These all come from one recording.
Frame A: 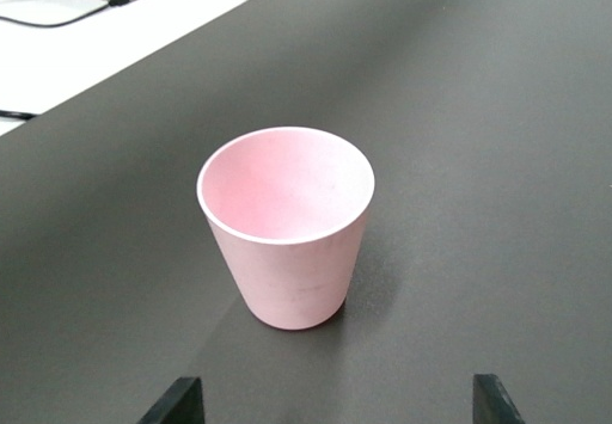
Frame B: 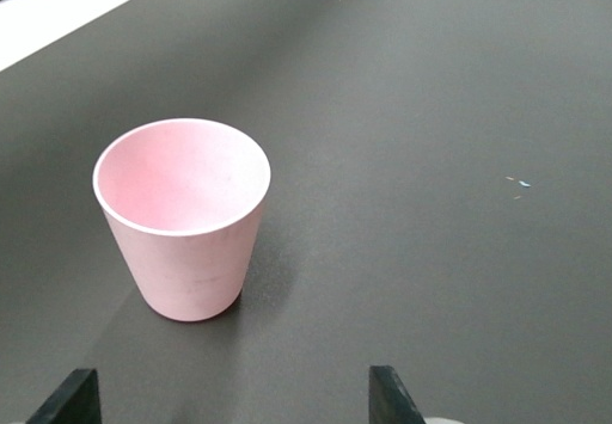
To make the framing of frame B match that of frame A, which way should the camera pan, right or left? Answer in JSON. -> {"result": "left"}
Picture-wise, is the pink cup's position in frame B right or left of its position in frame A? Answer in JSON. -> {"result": "left"}
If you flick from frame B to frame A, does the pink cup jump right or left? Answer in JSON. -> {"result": "right"}
